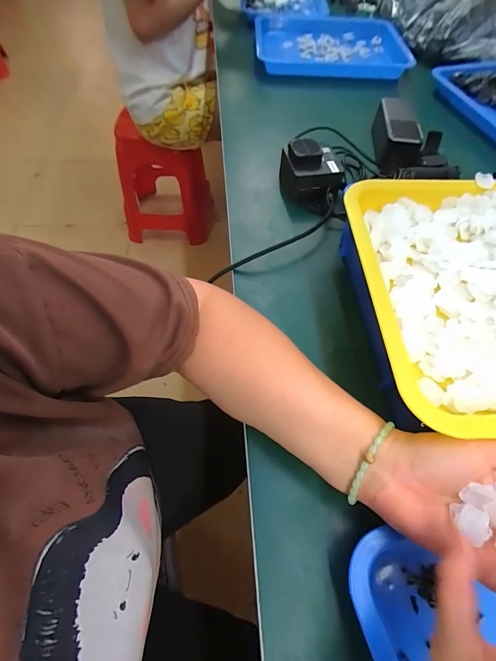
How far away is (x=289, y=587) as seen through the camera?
0.25 metres

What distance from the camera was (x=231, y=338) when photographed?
0.28m

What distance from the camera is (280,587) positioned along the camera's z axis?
0.25 m

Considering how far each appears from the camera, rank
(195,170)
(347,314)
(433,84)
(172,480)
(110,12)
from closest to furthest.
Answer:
(347,314) < (172,480) < (433,84) < (110,12) < (195,170)

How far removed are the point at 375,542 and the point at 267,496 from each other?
3.56 inches

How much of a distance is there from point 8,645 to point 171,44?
3.686 feet

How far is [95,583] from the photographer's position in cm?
24.2

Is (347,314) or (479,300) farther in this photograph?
(347,314)

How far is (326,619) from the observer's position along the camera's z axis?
243mm

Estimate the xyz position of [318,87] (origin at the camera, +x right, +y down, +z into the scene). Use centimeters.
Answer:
(14.6, -50.6, 68.4)

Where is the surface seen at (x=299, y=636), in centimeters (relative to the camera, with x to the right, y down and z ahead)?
(3.7, 22.0, 23.7)

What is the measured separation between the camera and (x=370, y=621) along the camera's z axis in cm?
22.2

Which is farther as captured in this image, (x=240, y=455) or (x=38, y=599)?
(x=240, y=455)

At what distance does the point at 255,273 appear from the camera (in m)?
0.42

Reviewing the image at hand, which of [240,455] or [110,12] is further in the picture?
[110,12]

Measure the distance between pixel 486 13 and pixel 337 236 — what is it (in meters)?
0.74

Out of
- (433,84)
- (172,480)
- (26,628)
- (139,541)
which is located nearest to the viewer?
(26,628)

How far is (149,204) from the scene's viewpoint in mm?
1496

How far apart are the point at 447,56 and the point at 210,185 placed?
0.95 meters

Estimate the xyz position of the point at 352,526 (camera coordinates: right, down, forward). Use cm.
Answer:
(9.0, 16.9, 28.3)

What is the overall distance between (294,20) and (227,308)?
0.89 m

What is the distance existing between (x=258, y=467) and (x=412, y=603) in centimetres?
15.0

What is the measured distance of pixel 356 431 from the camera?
24.6 cm
